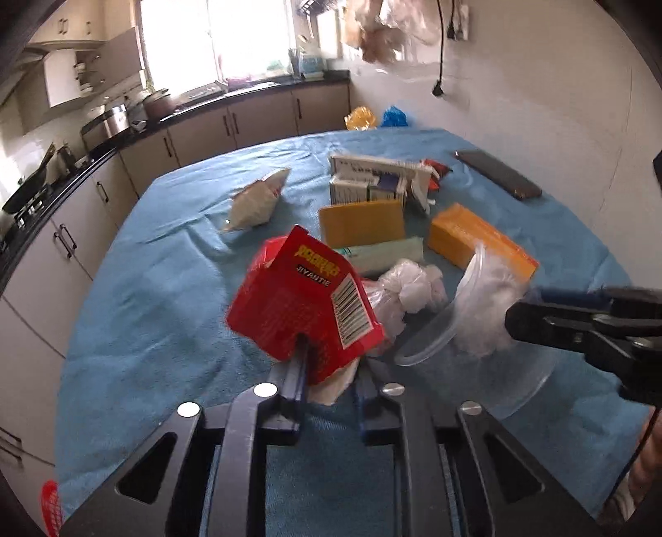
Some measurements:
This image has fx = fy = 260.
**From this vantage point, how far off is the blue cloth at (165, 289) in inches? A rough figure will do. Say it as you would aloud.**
eight inches

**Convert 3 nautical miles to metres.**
3 nautical miles is 5,556 metres.

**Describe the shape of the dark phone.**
It is a thin, flat rectangle with rounded corners.

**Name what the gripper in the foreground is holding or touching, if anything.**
A red packet with a barcode

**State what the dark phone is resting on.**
The blue cloth

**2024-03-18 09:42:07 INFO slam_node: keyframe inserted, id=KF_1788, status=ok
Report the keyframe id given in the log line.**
The keyframe id is KF_1788.

